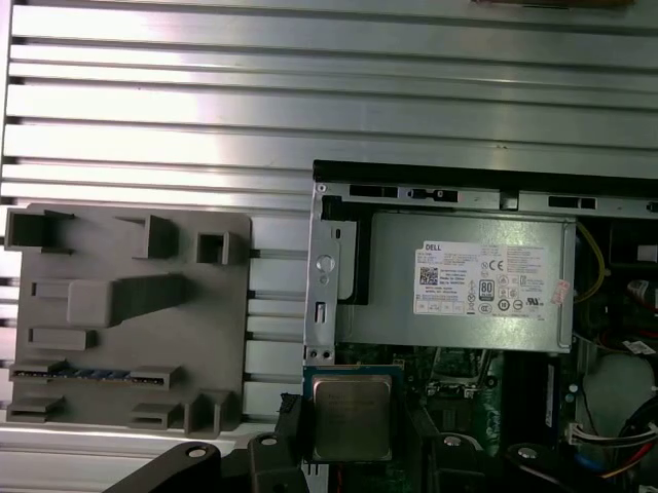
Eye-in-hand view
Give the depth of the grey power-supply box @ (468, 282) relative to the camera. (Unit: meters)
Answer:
approx. 0.234 m
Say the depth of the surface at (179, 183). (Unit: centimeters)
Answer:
approx. 39.5 cm
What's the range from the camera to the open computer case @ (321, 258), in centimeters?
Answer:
approx. 22.1 cm
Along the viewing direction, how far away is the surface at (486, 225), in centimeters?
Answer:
approx. 23.4 cm
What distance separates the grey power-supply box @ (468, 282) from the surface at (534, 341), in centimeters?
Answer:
approx. 5.1 cm
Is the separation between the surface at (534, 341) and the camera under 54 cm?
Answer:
yes
